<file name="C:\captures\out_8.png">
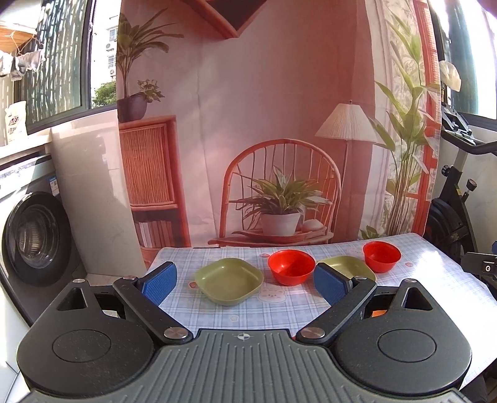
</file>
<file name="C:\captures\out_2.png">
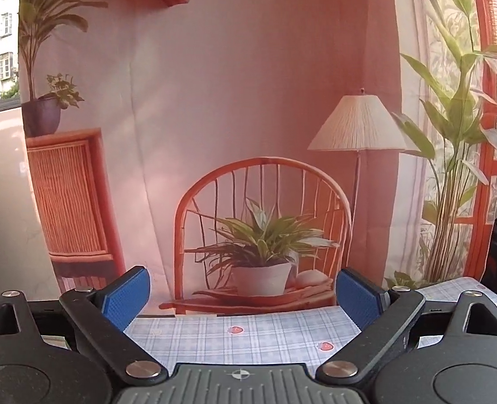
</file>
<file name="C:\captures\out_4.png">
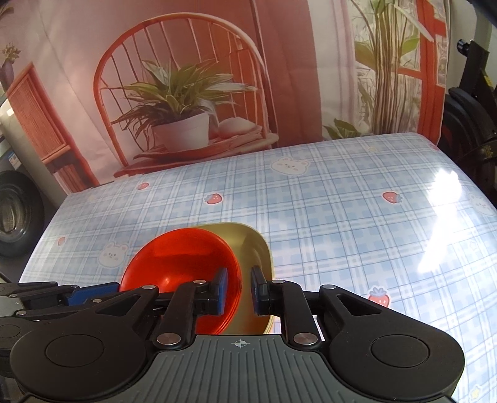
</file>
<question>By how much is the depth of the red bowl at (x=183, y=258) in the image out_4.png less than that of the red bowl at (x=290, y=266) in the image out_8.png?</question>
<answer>16.3 inches</answer>
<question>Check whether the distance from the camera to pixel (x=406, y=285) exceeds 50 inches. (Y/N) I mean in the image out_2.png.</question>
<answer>N</answer>
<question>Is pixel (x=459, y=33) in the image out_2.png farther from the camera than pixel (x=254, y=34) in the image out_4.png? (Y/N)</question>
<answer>Y</answer>
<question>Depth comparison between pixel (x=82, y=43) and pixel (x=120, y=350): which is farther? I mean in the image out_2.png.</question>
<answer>Pixel (x=82, y=43)</answer>
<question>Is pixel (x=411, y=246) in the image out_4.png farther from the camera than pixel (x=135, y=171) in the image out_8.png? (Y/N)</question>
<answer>N</answer>
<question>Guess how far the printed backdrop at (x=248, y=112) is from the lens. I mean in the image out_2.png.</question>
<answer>26.4 inches</answer>
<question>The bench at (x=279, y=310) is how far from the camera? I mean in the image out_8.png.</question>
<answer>18.9 inches</answer>
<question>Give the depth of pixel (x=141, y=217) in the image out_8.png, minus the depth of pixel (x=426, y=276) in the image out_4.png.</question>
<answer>23.2 inches</answer>
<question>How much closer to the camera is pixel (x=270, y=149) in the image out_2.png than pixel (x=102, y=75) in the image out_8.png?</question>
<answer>12.9 inches</answer>
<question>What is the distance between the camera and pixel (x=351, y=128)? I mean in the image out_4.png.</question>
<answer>20.3 inches</answer>
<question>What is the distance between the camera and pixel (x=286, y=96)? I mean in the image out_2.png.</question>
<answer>26.3 inches</answer>
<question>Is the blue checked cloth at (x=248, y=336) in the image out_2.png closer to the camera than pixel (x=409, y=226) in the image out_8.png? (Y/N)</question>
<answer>Y</answer>
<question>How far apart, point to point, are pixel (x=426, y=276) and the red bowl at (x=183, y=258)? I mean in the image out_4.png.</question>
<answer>10.5 inches</answer>
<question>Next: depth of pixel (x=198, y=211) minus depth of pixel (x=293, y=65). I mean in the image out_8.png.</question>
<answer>7.0 inches</answer>
